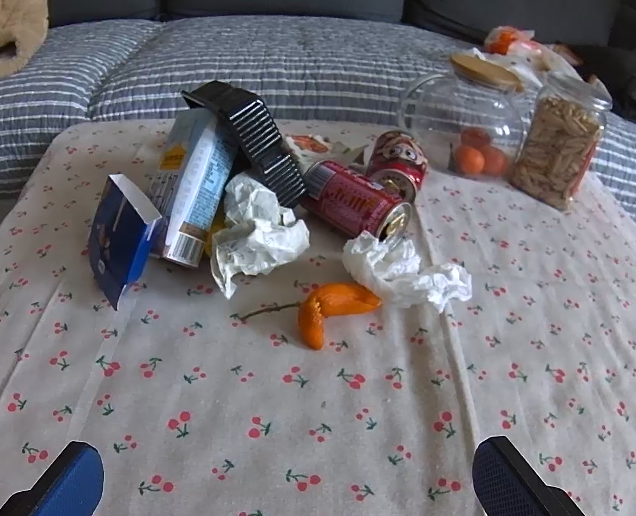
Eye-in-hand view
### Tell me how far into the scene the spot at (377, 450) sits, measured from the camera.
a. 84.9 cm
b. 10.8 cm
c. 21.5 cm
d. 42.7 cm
c

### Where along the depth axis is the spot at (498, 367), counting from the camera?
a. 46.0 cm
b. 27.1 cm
b

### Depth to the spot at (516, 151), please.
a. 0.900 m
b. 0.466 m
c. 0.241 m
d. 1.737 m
b

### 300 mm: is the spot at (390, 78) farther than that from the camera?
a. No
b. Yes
b

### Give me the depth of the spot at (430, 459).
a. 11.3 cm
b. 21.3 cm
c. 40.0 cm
b

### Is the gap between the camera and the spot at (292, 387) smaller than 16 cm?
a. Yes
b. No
b

